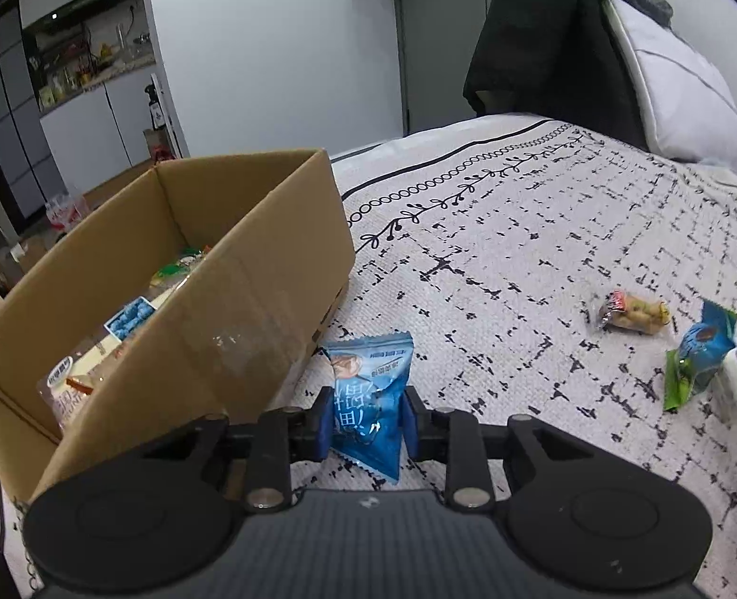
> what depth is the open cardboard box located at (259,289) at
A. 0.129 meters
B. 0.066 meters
A
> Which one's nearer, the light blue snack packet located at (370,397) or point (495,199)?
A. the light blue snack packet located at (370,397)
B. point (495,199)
A
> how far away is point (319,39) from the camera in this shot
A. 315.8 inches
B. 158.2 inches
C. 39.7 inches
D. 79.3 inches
C
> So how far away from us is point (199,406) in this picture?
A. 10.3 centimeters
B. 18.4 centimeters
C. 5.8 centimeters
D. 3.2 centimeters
A
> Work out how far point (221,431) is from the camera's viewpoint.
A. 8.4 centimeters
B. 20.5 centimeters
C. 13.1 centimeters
A
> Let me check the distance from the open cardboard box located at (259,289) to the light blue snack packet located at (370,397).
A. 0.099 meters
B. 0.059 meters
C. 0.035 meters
B
